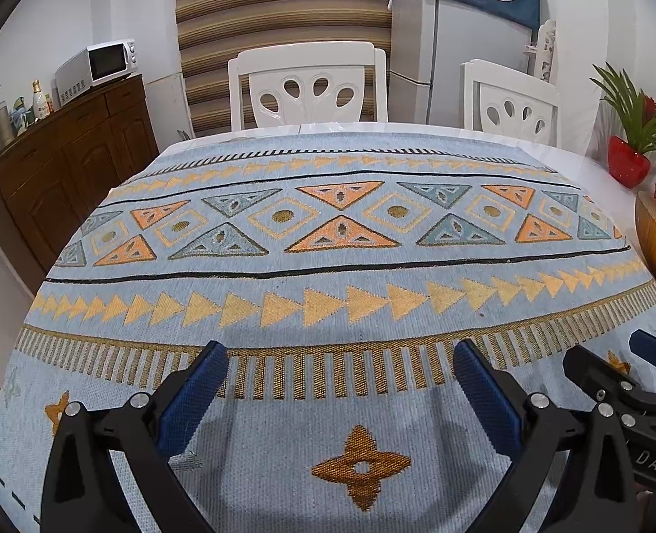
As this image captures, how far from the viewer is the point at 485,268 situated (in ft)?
0.602

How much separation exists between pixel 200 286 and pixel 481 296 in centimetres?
19.3

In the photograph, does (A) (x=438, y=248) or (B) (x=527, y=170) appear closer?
(A) (x=438, y=248)

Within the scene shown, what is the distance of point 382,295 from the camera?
6.73 inches

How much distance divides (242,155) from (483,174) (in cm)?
30.0

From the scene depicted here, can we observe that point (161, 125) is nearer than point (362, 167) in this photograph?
No

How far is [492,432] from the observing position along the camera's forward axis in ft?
0.219

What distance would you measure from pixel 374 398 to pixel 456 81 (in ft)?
3.885

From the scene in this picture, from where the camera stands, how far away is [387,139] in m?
0.374

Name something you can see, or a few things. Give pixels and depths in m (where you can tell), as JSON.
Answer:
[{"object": "woven cloth", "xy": [338, 265], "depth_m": 0.190}, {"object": "dark wooden sideboard", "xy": [64, 158]}, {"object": "white microwave", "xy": [99, 66]}]

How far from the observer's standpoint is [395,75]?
3.665 feet

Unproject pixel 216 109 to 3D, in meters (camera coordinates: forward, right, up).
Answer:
(1.453, -0.722, 0.993)

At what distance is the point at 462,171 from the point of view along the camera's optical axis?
11.04 inches

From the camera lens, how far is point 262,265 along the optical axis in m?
0.192

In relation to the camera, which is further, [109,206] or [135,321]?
[109,206]

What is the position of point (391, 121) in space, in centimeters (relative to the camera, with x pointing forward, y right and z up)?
(136.2, 34.8, 80.9)

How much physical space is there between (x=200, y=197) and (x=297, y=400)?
229mm

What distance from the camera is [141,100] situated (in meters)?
1.109
